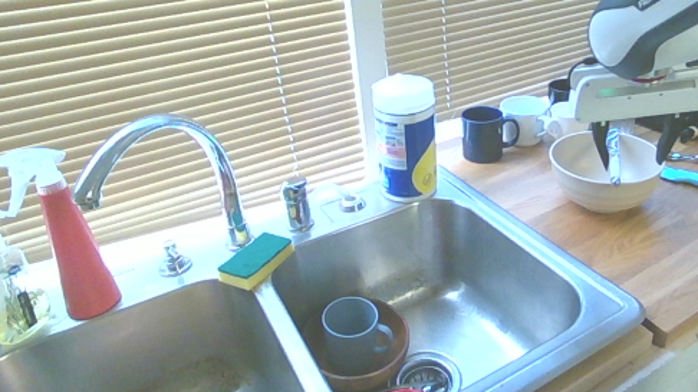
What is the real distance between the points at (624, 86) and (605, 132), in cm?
8.0
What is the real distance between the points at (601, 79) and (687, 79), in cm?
12.1
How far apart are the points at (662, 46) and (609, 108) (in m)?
0.222
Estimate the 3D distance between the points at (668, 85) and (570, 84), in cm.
13.4
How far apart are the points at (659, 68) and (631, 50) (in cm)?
5.7
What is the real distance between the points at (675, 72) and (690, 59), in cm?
13.1
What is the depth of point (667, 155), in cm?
86.1
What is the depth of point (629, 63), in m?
0.617
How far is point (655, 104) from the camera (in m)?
0.805
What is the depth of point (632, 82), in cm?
77.9
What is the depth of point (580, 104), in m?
0.803
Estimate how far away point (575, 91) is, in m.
0.796
